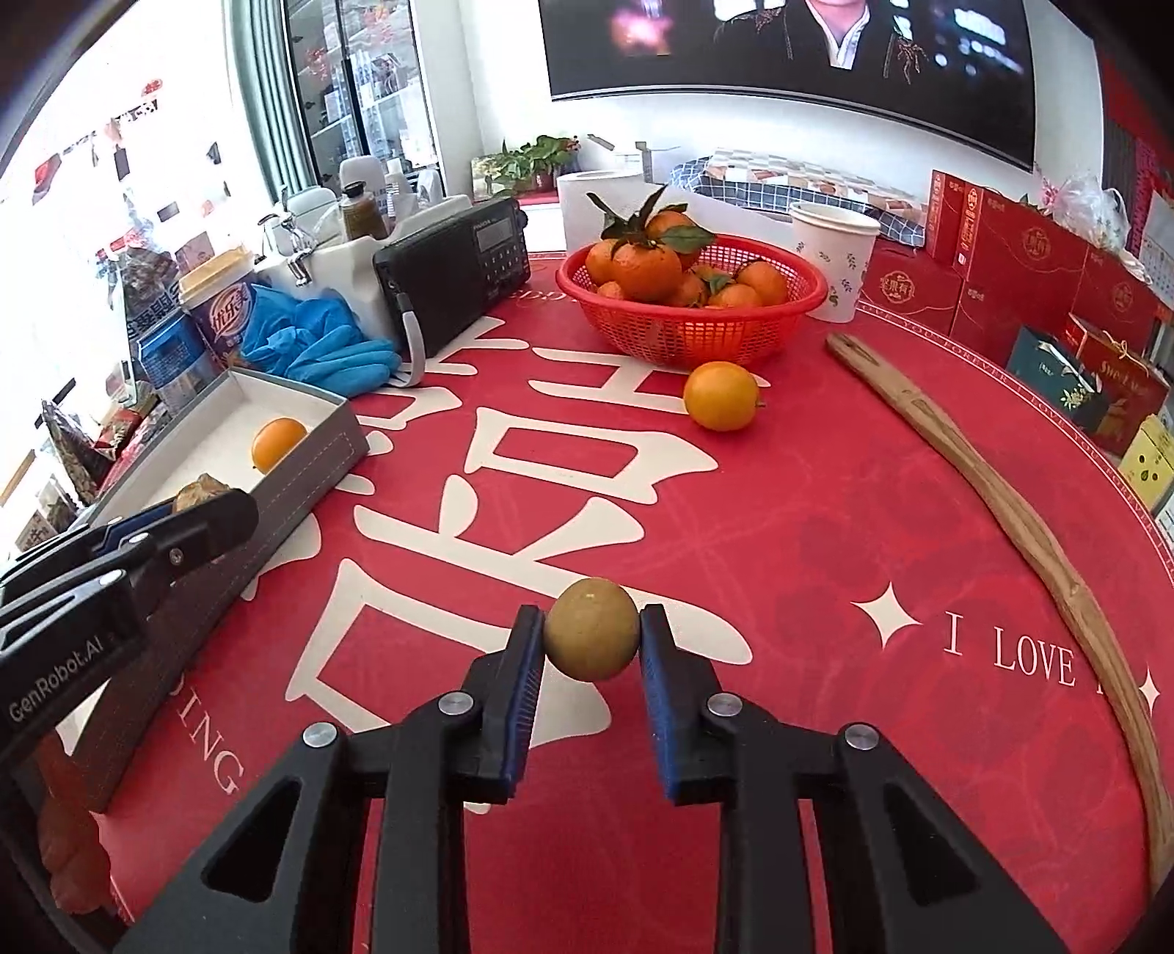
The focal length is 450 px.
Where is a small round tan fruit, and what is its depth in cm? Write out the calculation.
Pixel: (591, 645)
Opposite edges: (592, 577), (592, 682)
Apparent size = 682 - 577 = 105 px
Real size ~ 2.7 cm
Depth = focal length * real size / apparent size = 450 * 2.7 / 105 = 11.6 cm
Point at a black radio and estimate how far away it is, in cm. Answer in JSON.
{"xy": [456, 268], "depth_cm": 29.1}
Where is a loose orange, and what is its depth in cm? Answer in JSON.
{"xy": [722, 397], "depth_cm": 19.3}
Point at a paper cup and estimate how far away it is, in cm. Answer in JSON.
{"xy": [837, 248], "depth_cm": 24.5}
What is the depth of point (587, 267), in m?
0.276
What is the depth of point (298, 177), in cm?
155.0
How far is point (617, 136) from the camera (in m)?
1.362
